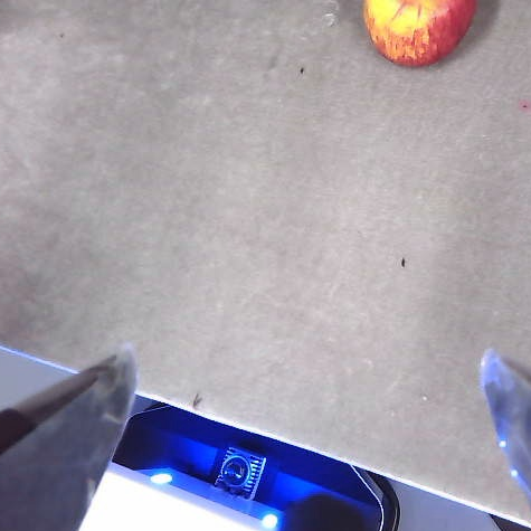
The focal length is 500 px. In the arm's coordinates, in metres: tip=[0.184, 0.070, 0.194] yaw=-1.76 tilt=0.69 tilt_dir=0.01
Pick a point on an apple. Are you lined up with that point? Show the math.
Apple: at (414, 32)
Where the gripper would land if lowered straight down: (360, 398)
Gap right in the picture: about 0.042 m
Gap up in the picture: about 0.213 m
Picture right, in the arm's axes = (cos(yaw), sin(yaw)) = (cos(-1.76), sin(-1.76)) = (-0.188, -0.982)
Picture up, in the arm's axes = (-sin(yaw), cos(yaw)) = (0.982, -0.188)
Move = gap right * picture right + gap up * picture up = 0.042 * (-0.188, -0.982) + 0.213 * (0.982, -0.188) = (0.201, -0.081) m
New position = tip + move = (0.184, 0.070) + (0.201, -0.081) = (0.385, -0.011) m
Distance to move = sqrt(0.201^2 + (-0.081)^2) = 0.217 m
Lined up (within 0.02 m)? 0.217 >= 0.02, so no
